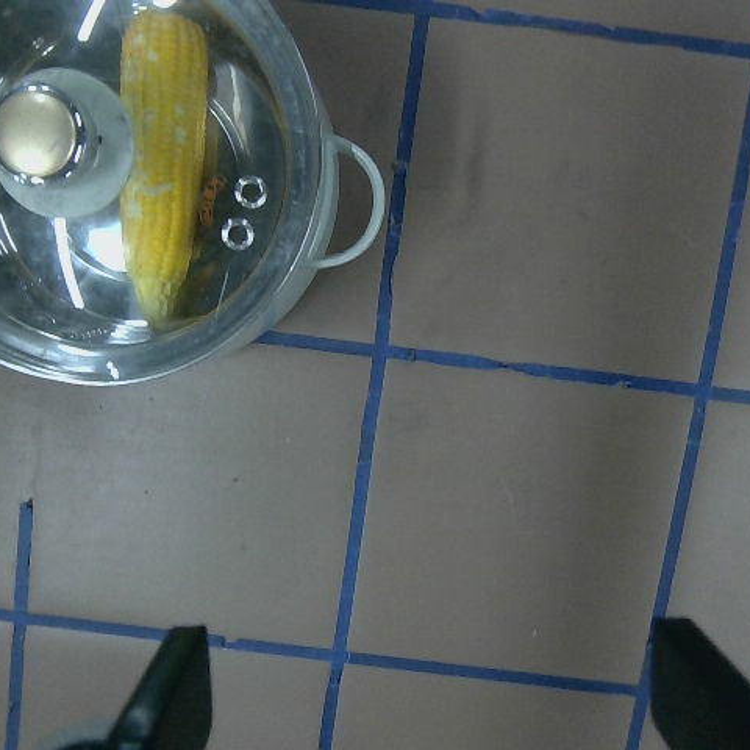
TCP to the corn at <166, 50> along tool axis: 26.9 cm
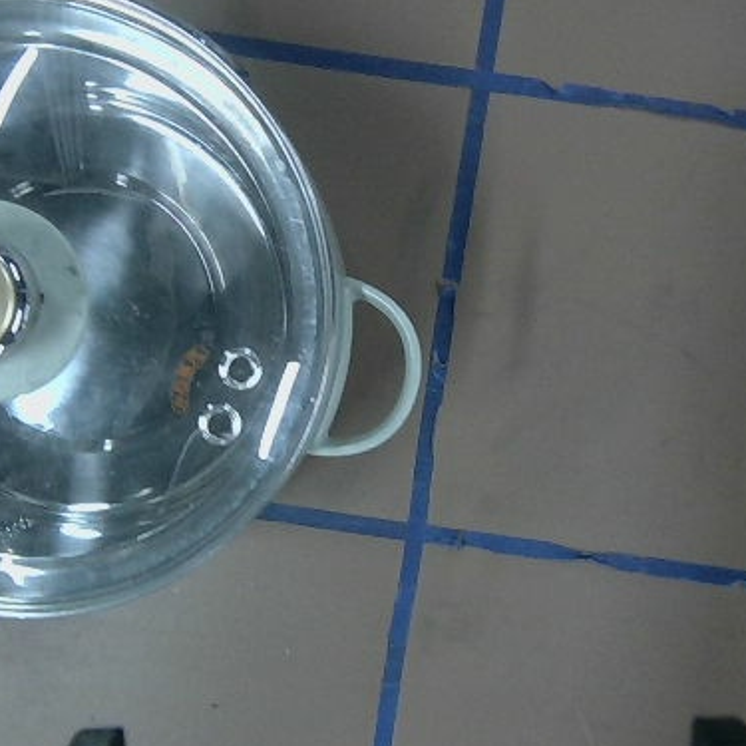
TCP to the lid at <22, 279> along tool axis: 14.4 cm
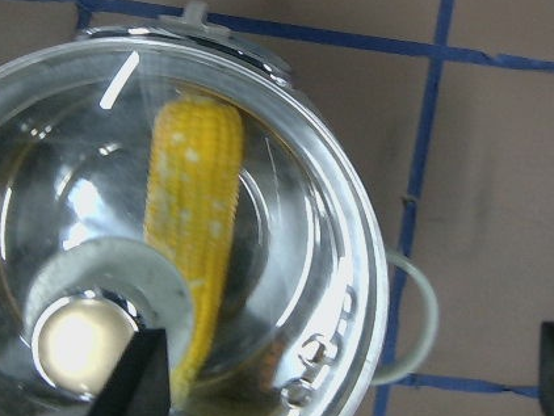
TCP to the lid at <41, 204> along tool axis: 21.1 cm
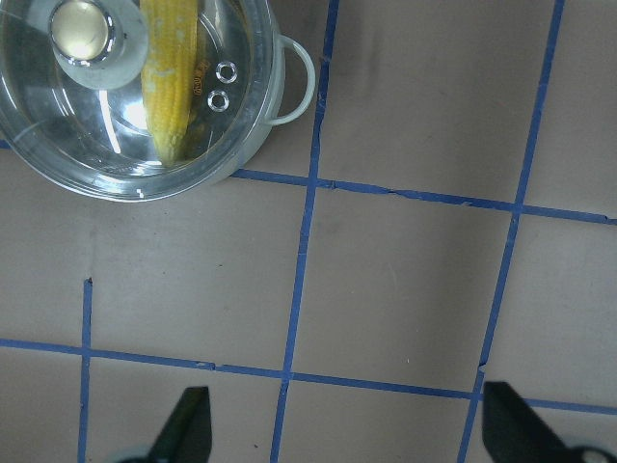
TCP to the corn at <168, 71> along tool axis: 24.4 cm
